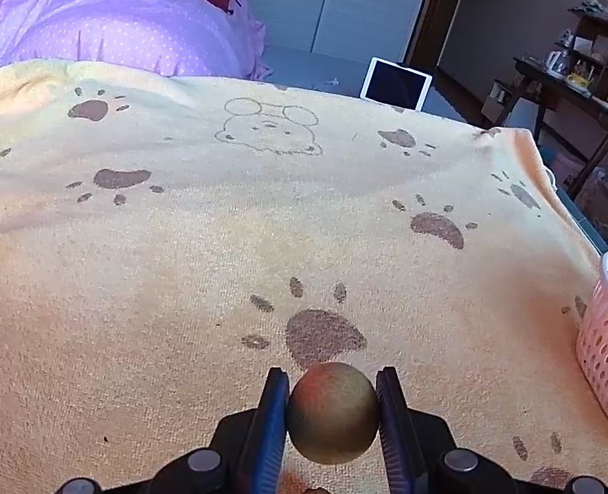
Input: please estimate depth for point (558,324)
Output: Approx. 271 millimeters
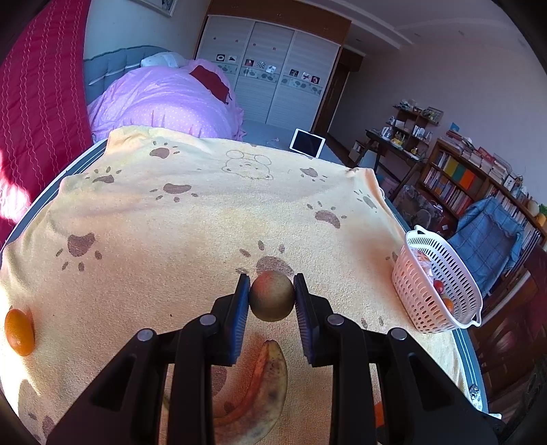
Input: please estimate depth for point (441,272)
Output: Approx. 281 millimeters
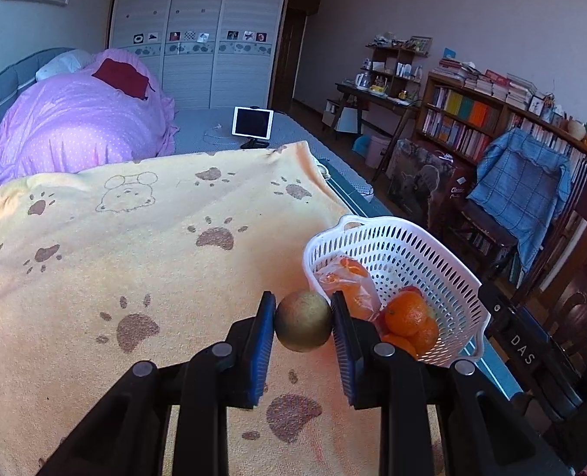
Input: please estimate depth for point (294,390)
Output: Approx. 198 millimeters
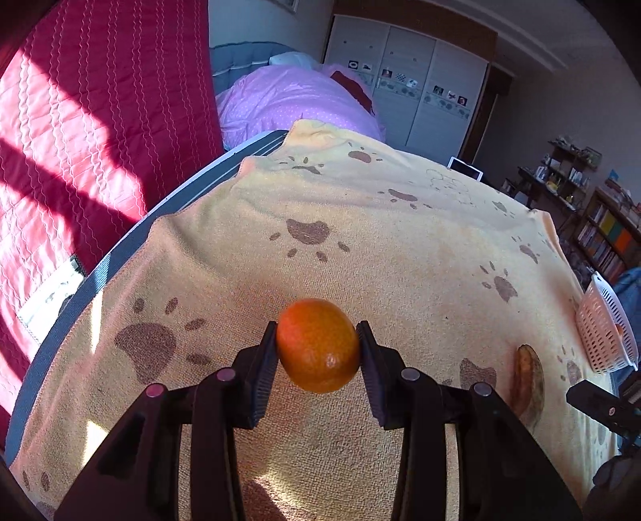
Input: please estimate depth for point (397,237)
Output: Approx. 248 millimeters
